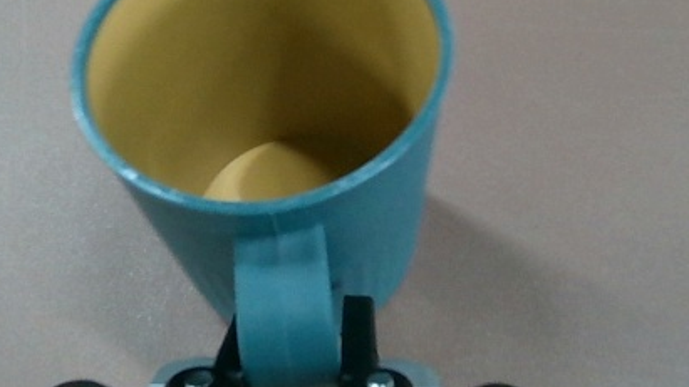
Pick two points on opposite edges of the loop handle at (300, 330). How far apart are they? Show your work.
Actual size ≈ 1.8 cm
Edges: (239, 339), (340, 325)
Apparent size = √((340 - 239)² + (339 - 325)²) = 102 px
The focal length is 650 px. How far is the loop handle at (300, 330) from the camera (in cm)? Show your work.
Distance = focal length · actual size / apparent size = 650 · 1.8 / 102 = 11.5 cm
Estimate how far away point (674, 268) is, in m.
0.200
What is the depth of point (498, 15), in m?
0.272
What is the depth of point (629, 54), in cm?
25.2
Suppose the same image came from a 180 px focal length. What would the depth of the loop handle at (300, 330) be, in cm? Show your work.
Distance = focal length · actual size / apparent size = 180 · 1.8 / 102 = 3.2 cm
